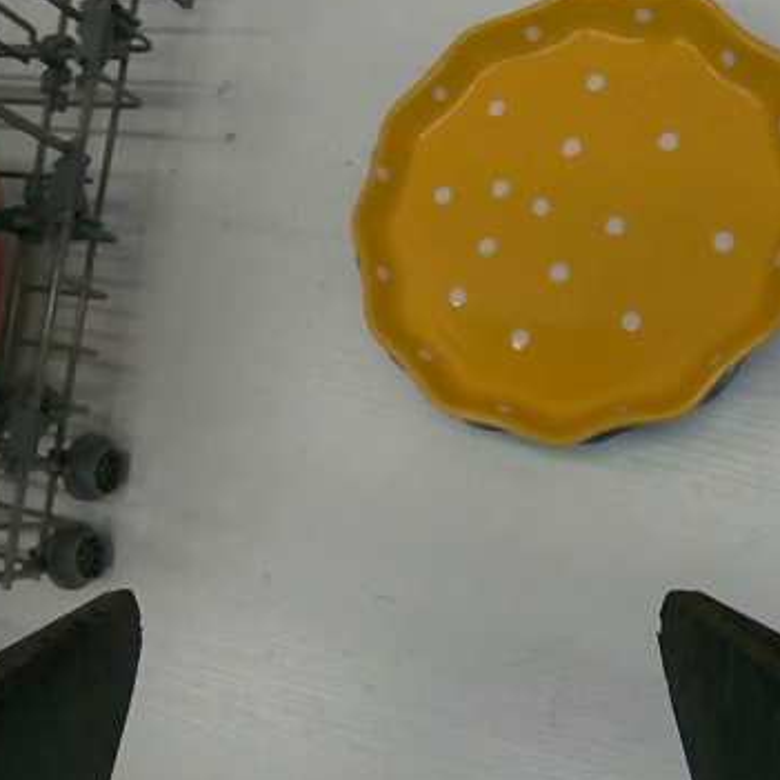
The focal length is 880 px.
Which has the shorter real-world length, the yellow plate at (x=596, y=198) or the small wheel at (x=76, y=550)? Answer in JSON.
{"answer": "small wheel"}
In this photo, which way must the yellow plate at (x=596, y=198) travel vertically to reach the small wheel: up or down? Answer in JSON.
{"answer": "down"}
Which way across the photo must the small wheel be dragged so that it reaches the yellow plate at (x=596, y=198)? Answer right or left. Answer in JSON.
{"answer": "right"}
